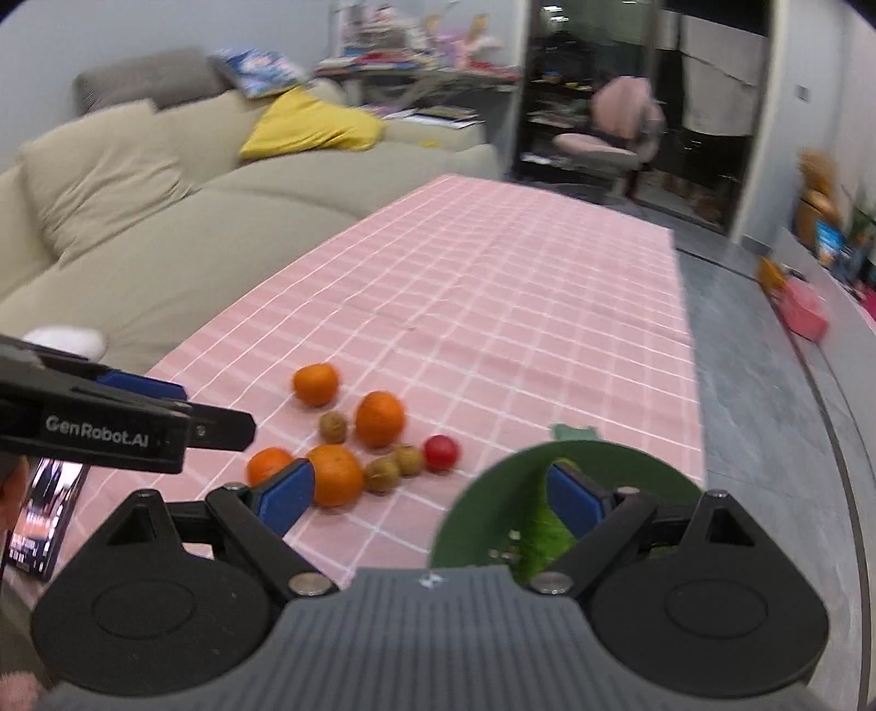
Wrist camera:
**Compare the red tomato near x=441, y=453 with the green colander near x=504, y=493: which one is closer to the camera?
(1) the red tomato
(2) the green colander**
(2) the green colander

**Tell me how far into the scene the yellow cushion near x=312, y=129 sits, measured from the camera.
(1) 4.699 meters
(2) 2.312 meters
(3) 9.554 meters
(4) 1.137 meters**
(4) 1.137 meters

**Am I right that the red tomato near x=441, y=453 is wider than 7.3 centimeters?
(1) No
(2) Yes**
(1) No

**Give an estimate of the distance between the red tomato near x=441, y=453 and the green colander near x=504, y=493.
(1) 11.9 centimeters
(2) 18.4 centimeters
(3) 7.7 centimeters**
(3) 7.7 centimeters

